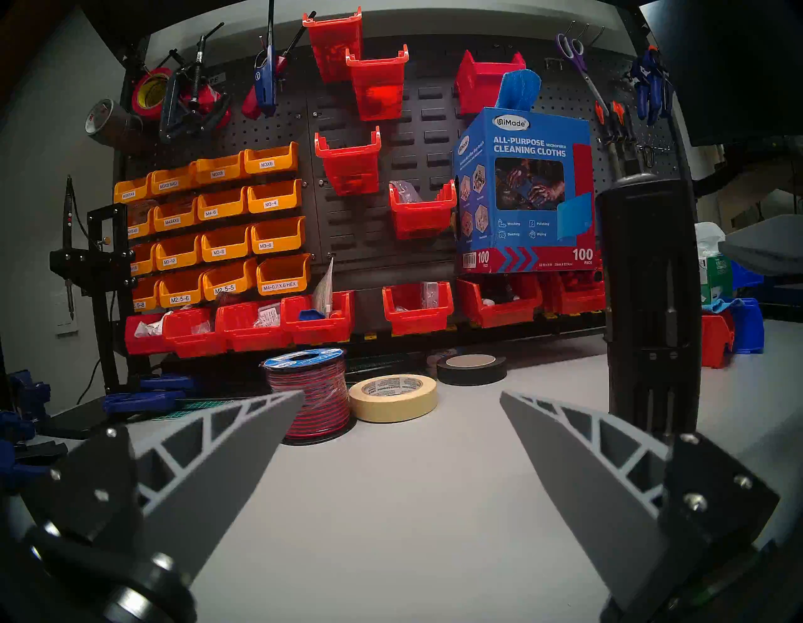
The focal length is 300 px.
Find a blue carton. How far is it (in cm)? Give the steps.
Location: (522, 165)
Opposite edges: (520, 111), (528, 271)
Span in the image = sqrt((528 - 520)**2 + (271 - 111)**2) = 160 px
Physical span ~ 23.4 cm
Distance = focal length * physical span / span in the image = 300 * 23.4 / 160 = 43.9 cm
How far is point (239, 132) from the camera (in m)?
0.599
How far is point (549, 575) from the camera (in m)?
0.132
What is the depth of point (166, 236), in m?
0.567
